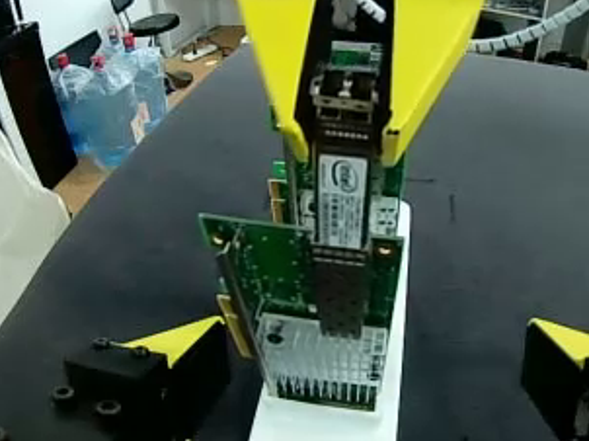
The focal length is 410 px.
how far away is the port located at column 346, row 293 from the camera in this shot
Use a full sentence.
The depth of the port located at column 346, row 293 is 0.120 m.

How far is the optical module located at column 342, row 186 from me, looking through this camera? Use a full sentence.
The optical module located at column 342, row 186 has a depth from the camera of 0.093 m.

depth from camera for the surface at column 472, row 418
Use a full sentence.
The range from the camera to the surface at column 472, row 418 is 0.207 m.

How distant is the port located at column 346, row 293 from the optical module located at column 342, row 186? Use a full sentence.
The straight-line distance between the optical module located at column 342, row 186 and the port located at column 346, row 293 is 0.040 m.

Pick the nearer of the surface at column 244, row 120 and the surface at column 478, row 61. Use a full sentence.
In this photo, of the surface at column 244, row 120 and the surface at column 478, row 61, the one closer to the camera is the surface at column 244, row 120.

